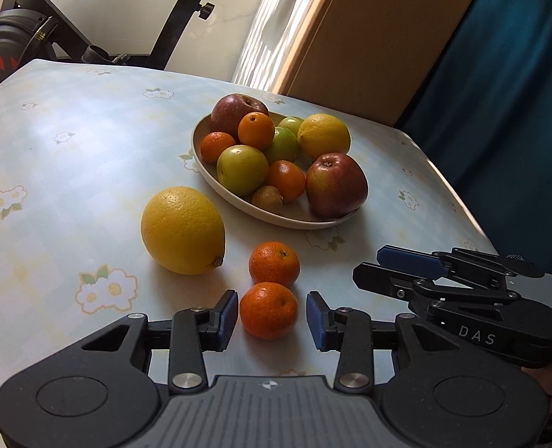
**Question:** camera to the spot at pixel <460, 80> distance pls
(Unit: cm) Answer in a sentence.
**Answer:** The range from the camera to the spot at pixel <460, 80> is 52.0 centimetres.

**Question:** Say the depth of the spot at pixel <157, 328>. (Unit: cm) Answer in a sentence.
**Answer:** The camera sees the spot at pixel <157, 328> at a depth of 8.9 centimetres.

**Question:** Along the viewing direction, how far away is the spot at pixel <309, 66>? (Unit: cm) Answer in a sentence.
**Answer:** From the lens, the spot at pixel <309, 66> is about 51.1 centimetres away.

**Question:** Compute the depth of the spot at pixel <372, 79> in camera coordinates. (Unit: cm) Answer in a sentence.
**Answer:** The spot at pixel <372, 79> sits 55.4 centimetres from the camera.

